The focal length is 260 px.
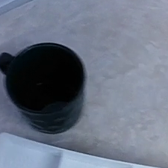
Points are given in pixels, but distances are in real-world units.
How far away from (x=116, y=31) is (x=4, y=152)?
0.251 m

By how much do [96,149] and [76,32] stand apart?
0.191 m

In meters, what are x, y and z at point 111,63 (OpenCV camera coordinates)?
(0.041, -0.031, 0.391)

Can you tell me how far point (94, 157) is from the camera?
0.290 m

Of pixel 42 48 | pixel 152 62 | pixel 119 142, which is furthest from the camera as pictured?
pixel 152 62

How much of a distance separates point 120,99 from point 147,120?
0.048 m

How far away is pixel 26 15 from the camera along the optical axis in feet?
1.440

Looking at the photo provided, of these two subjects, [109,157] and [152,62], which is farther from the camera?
[152,62]

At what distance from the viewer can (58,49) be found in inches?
12.00

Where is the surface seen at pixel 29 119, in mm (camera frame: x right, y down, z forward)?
(-62, 42, 298)

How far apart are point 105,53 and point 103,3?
108 mm

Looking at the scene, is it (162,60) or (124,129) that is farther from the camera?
(162,60)

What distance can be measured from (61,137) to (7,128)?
2.96 inches

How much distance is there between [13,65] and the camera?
0.959 feet

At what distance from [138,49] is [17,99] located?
0.207m

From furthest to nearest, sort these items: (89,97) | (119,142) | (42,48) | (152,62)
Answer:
1. (152,62)
2. (89,97)
3. (119,142)
4. (42,48)

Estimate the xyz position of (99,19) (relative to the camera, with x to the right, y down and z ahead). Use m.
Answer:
(0.025, -0.108, 0.432)

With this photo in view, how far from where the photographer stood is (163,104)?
35.7 centimetres

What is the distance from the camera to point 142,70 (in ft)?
1.257

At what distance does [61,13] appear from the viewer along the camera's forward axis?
0.440 m

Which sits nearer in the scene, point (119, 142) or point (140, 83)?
point (119, 142)

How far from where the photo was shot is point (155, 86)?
0.371 meters

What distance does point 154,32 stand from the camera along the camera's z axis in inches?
16.38
